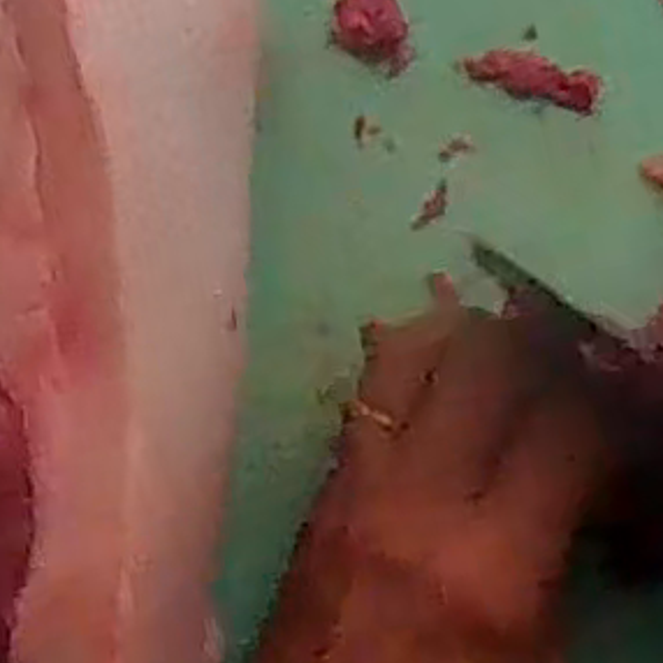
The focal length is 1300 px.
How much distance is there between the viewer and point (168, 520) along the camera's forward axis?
26.9 centimetres

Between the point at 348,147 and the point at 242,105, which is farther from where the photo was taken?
the point at 348,147

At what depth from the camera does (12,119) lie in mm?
268

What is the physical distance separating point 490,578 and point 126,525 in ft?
0.27

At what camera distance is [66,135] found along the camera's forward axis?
0.862 feet

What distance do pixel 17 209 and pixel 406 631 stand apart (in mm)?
127

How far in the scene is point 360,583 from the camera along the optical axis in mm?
305

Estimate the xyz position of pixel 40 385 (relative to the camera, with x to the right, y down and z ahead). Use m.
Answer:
(-0.059, 0.011, 0.264)

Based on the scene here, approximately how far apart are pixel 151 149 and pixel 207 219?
0.081 feet

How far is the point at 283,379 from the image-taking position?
0.36 metres

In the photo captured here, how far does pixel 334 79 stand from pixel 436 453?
0.11 metres

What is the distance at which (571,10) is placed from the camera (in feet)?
1.17

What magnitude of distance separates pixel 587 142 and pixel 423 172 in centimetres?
4.5

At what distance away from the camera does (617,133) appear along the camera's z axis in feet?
1.18

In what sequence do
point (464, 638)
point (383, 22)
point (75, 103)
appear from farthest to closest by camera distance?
point (383, 22) > point (464, 638) > point (75, 103)

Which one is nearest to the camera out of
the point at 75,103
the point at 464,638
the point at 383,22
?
the point at 75,103

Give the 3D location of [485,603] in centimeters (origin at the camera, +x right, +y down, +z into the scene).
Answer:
(3.3, 5.8, 29.3)

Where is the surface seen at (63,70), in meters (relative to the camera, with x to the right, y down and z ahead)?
(-0.055, -0.054, 0.262)

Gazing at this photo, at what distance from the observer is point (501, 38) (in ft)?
1.17

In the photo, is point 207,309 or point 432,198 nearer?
point 207,309

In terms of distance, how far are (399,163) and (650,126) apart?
68 millimetres

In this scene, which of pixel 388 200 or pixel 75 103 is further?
pixel 388 200

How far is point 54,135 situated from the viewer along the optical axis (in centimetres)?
26.4
